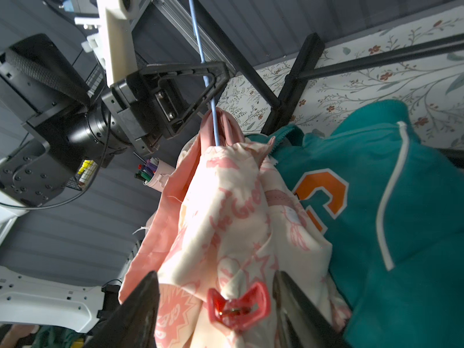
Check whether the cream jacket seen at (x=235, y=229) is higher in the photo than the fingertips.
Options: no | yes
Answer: yes
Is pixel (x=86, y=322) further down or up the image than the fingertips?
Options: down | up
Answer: down
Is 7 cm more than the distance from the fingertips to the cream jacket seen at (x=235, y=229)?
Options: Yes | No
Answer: Yes
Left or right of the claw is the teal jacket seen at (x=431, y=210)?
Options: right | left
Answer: right
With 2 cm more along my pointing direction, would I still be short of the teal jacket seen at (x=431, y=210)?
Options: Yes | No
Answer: Yes
